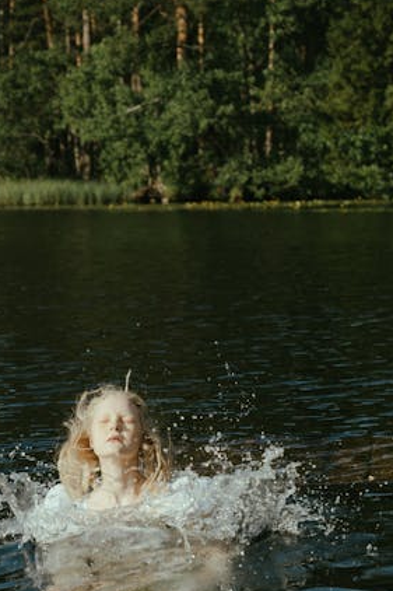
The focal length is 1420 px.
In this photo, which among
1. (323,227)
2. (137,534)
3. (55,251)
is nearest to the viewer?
(137,534)

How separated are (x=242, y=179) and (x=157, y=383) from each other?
158ft

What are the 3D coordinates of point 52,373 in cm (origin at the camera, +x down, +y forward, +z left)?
(101, 1848, 188)

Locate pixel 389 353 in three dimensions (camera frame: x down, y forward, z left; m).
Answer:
(0.81, 19.85, -2.69)

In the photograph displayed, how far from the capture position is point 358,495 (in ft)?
37.3

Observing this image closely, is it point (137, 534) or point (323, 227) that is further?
point (323, 227)

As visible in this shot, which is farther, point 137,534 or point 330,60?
point 330,60

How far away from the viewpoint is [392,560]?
934 centimetres

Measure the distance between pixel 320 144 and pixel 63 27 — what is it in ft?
59.1

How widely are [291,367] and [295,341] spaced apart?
2518mm

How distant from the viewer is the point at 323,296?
27.7 metres

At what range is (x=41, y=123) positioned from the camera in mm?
73218

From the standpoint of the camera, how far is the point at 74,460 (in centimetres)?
993

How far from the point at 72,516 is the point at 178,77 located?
57.7m

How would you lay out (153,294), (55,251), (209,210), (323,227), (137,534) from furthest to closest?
(209,210) > (323,227) > (55,251) > (153,294) > (137,534)

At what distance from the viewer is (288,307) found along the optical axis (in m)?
26.1

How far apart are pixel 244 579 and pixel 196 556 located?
17.9 inches

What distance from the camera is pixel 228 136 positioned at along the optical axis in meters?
67.6

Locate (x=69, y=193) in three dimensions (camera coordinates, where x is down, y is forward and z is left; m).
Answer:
(-4.77, 67.04, 5.99)

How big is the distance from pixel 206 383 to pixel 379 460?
5.44 meters

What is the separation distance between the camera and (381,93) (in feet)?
222

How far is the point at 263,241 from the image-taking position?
42704mm

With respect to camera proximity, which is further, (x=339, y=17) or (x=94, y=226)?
(x=339, y=17)
